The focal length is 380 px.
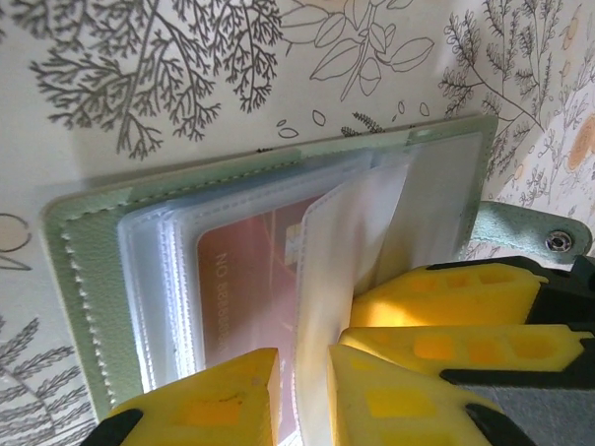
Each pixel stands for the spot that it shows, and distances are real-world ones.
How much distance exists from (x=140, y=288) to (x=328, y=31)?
74 millimetres

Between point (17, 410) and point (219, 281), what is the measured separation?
48 millimetres

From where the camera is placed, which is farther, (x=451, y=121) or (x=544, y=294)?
(x=451, y=121)

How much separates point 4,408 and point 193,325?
1.55 inches

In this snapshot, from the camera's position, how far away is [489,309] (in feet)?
0.41

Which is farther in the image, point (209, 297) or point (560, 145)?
point (560, 145)

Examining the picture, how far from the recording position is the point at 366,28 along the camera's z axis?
0.326ft

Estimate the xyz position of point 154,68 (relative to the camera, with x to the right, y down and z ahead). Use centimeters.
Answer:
(-2.6, -2.8, 7.0)

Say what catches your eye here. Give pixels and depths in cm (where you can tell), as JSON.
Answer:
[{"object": "upright clear sleeve", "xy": [343, 255]}, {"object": "grey-green card holder", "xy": [78, 285], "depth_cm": 7.6}]

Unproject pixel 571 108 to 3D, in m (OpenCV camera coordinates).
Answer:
(0.158, -0.066, 0.220)

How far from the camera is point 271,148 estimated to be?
3.71 inches

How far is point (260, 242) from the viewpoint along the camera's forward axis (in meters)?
0.10

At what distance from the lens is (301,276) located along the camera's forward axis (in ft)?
0.33

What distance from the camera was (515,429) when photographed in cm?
5.7

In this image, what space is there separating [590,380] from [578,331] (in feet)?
0.06

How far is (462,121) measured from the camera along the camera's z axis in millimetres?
145

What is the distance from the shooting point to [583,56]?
7.95 inches

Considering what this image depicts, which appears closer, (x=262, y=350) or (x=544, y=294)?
(x=262, y=350)
